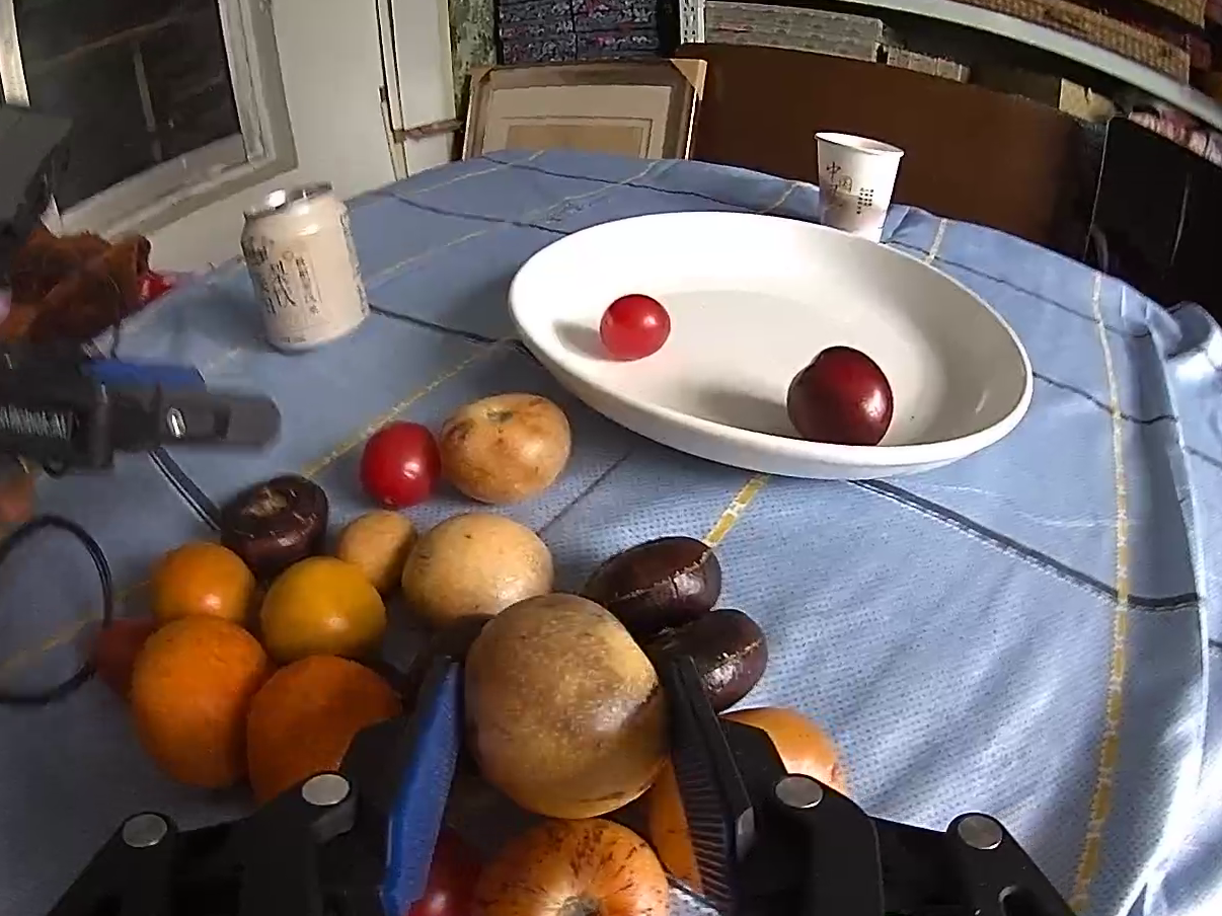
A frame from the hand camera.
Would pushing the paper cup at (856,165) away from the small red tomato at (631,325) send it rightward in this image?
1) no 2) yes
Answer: 2)
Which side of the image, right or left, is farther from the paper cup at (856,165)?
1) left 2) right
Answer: 1)
